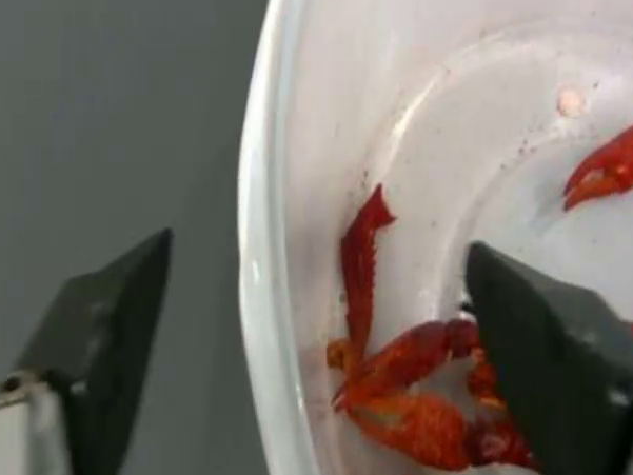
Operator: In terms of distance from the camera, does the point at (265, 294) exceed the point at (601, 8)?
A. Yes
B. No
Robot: B
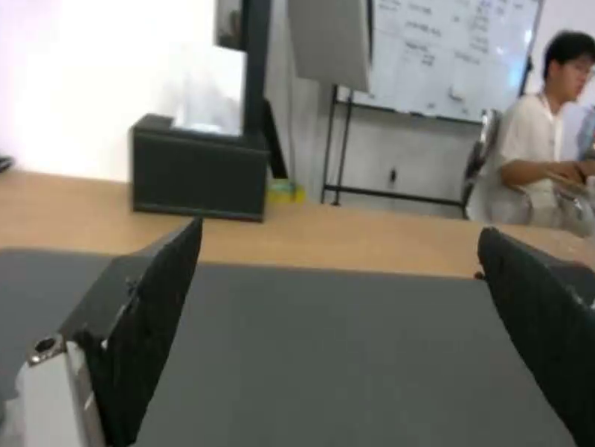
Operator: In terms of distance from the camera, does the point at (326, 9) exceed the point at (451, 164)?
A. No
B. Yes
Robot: A
